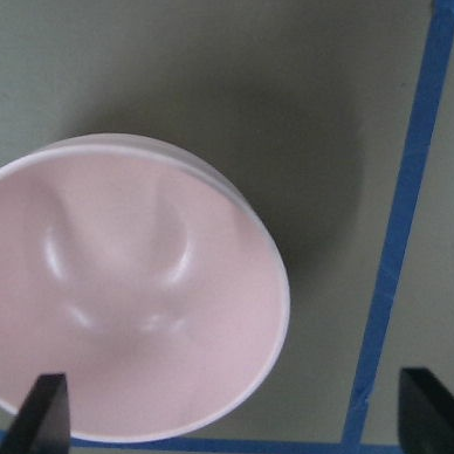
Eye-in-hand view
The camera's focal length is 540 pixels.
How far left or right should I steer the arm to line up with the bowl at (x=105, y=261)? Approximately 4.9 centimeters to the left.
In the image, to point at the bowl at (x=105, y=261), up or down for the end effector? Up, as the camera sees it.
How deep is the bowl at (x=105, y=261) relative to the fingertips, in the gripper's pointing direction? Something like 7.6 centimeters.
